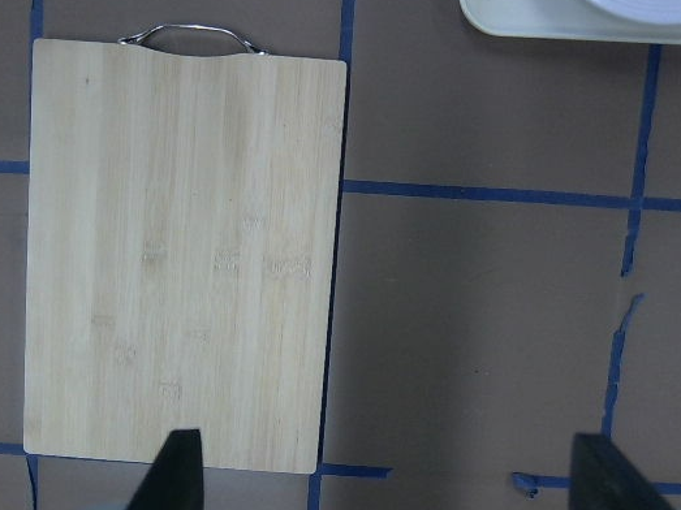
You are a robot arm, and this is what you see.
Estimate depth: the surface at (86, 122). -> 460 millimeters
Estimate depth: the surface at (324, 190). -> 471 millimeters
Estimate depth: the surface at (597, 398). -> 504 millimeters
